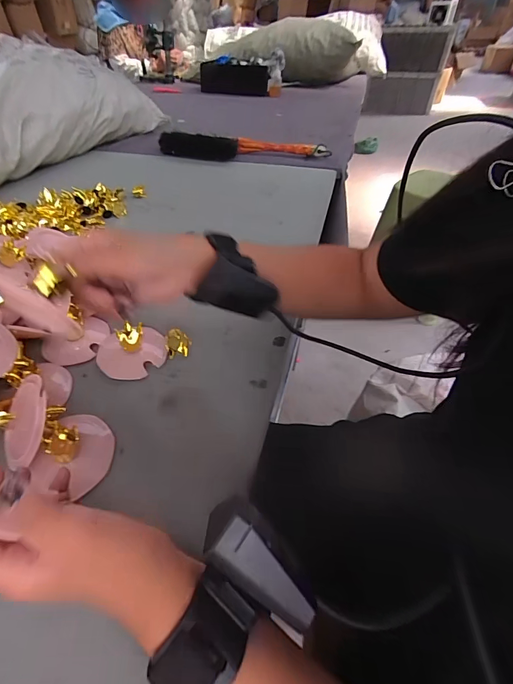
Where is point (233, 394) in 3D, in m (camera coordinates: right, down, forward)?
(-0.026, 0.047, 0.383)

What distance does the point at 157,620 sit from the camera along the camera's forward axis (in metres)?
0.21

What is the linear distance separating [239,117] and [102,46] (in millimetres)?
1066

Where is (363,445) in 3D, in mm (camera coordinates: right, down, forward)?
(115, 108, 460)

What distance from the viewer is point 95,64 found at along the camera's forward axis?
798 millimetres

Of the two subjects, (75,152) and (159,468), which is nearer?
(159,468)

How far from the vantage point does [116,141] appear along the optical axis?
91.4 cm

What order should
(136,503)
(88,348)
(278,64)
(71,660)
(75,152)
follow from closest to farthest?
(71,660), (136,503), (88,348), (75,152), (278,64)

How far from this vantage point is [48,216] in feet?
1.91

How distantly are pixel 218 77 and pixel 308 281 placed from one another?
147.9 cm

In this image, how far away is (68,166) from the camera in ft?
2.74

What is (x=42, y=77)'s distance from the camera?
2.238 ft

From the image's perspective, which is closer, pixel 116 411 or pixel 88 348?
pixel 116 411

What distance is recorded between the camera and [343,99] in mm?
1560

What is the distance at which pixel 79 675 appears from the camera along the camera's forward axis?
24.1 centimetres

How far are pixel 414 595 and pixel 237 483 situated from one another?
0.17 m

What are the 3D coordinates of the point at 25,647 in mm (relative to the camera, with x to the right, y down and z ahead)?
(-143, 182, 242)

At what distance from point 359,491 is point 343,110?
1.67 m

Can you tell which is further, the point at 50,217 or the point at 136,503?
the point at 50,217

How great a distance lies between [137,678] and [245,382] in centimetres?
22.5

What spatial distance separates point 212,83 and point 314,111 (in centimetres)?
46.9

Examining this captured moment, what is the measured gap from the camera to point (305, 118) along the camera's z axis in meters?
1.54

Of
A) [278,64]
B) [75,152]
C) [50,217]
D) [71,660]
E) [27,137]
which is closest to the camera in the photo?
[71,660]
